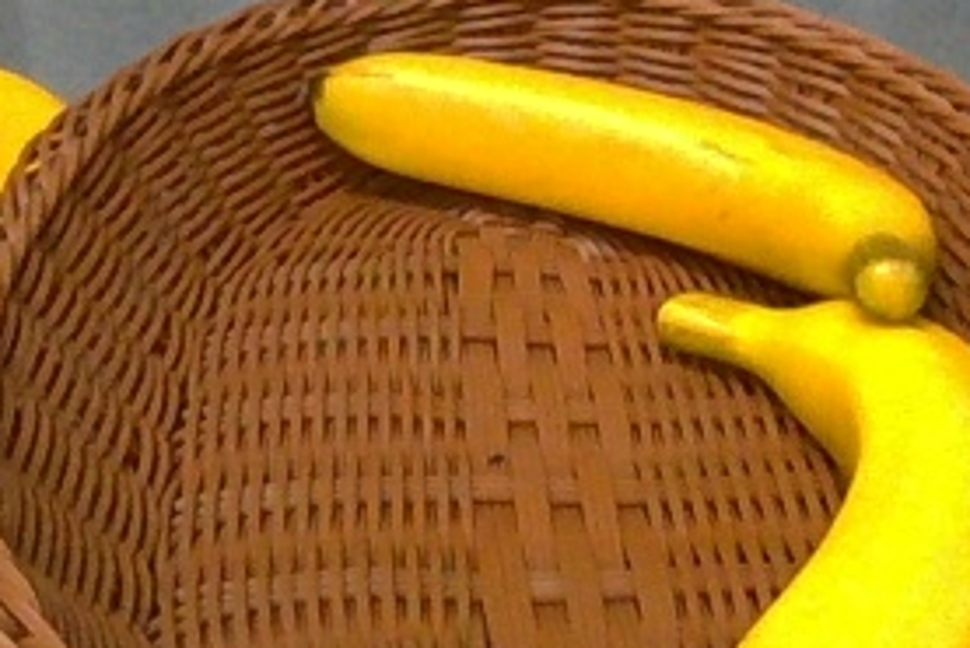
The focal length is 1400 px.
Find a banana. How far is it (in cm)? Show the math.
Position in the image: (677, 169)
Endpoints: (610, 221), (648, 94)
Apparent size = √((648 − 610)² + (221 − 94)²) = 133 px
Real size ≈ 3.6 cm
Depth = focal length × real size / apparent size = 1400 × 3.6 / 133 = 37.9 cm
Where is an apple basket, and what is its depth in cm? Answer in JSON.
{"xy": [365, 530], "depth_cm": 30.3}
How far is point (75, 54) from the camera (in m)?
0.558
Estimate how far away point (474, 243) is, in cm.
39.9
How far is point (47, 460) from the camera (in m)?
0.281
